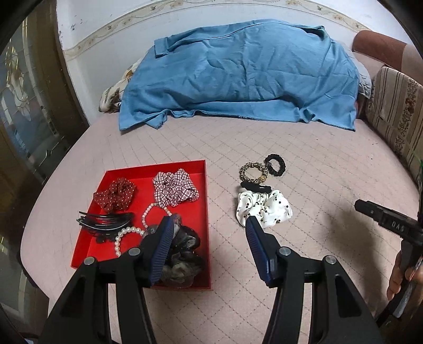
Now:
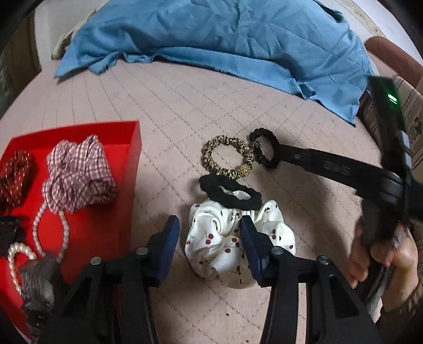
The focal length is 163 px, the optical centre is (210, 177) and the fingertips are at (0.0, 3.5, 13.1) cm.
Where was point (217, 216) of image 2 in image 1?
[250, 196]
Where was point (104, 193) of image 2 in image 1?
[194, 194]
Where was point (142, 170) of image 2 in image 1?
[209, 185]
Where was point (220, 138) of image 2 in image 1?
[248, 164]
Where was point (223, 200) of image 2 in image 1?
[253, 189]
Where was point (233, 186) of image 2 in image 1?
[257, 186]
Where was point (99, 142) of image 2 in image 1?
[185, 171]
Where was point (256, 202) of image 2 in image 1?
[268, 190]
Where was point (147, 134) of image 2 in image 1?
[208, 167]
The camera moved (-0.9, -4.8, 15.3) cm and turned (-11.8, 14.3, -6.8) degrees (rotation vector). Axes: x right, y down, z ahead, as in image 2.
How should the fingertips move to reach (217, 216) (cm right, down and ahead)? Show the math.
Match in image 1: (250, 196)
Lens distortion: small
Without the rotation = (250, 196) rotated by (11.8, -14.3, 6.8) degrees = (208, 164)
Disparity in y = 164 - 216 = -52 px
Pixels from centre = 164 - 177 = -13 px
Depth = (focal length * move down - pixels from centre * move ahead) / disparity = (163 * (-4.8) - (-13) * 15.3) / (-52) = (-782.4 - (-198.9)) / (-52) = -583.5 / (-52) = 11.2 cm
Right of the camera = (x - centre x) * depth / focal length = (217 - 210) * 11.2 / 163 = 0.5 cm
Down from the camera = (y - centre y) * depth / focal length = (216 - 177) * 11.2 / 163 = 2.7 cm
Offset = (right, down, depth) - fingertips = (0.5, 2.7, 11.2) - (0.0, 3.5, 13.1) = (0.5, -0.8, -1.9) cm
Between the fingers? maybe
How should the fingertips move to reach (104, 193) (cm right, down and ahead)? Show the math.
Match in image 1: (194, 194)
Lens distortion: too large to triangulate
Depth by eye: about 11.5 cm
Right of the camera: about -8.8 cm
Down from the camera: about 1.3 cm
Offset = (right, down, depth) - fingertips = (-8.8, 1.3, 11.5) - (0.0, 3.5, 13.1) = (-8.8, -2.2, -1.6) cm
Between the fingers? no
